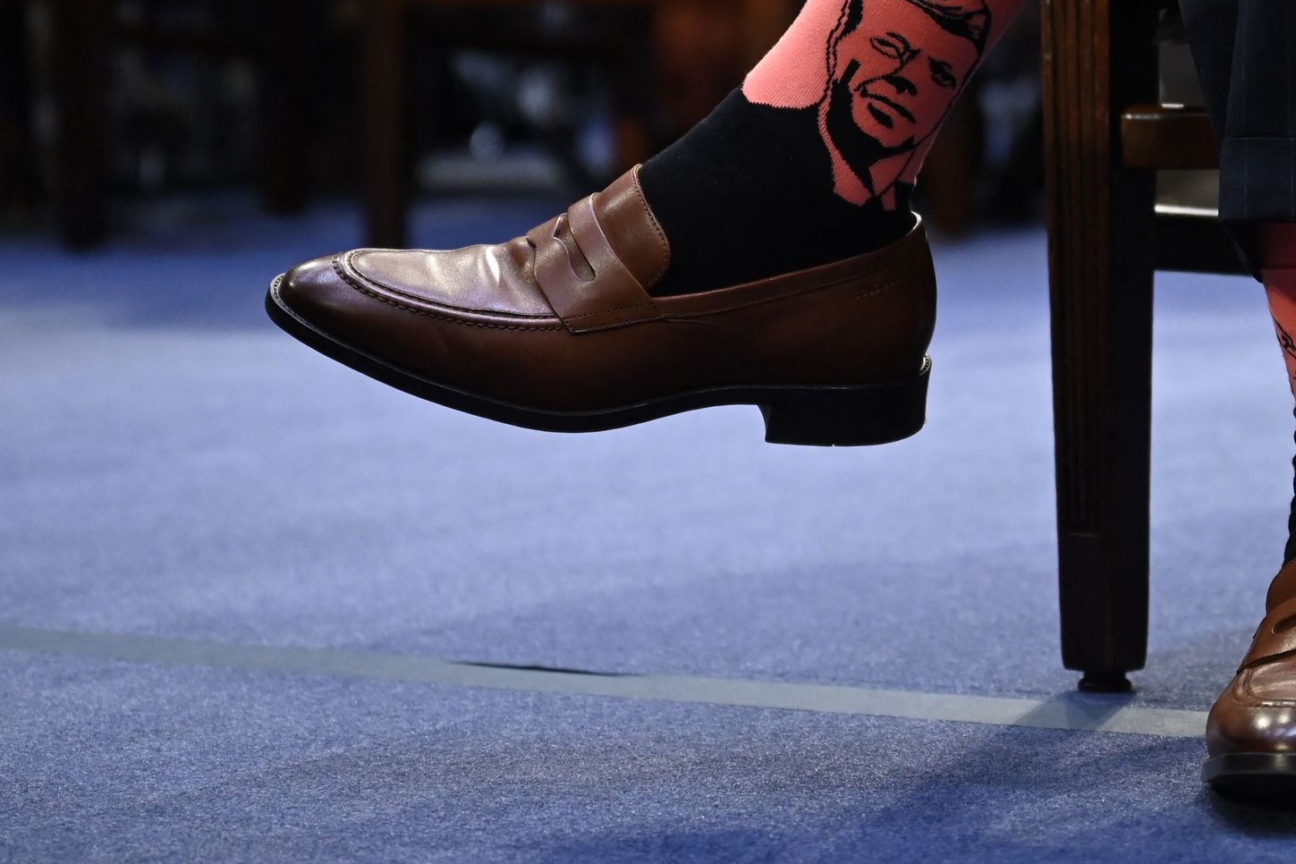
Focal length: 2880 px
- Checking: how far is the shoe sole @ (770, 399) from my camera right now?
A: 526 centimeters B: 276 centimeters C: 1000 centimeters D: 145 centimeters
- D: 145 centimeters
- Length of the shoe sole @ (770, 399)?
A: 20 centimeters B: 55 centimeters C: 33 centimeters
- C: 33 centimeters
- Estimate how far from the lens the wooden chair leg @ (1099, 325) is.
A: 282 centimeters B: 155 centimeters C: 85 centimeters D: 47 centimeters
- B: 155 centimeters
